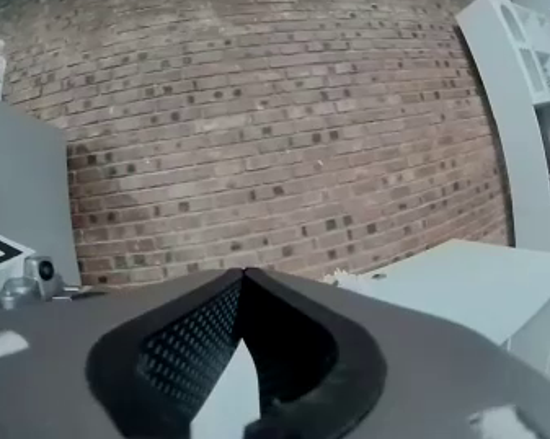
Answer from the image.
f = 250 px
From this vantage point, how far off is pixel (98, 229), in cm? 81.9 cm.
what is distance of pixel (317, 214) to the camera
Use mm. 972 mm.
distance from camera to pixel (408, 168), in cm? 103.9 cm.
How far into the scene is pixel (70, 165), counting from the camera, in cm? 76.7 cm.
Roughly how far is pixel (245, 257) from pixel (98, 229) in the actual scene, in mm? 570 mm.
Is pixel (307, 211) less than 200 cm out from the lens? Yep.
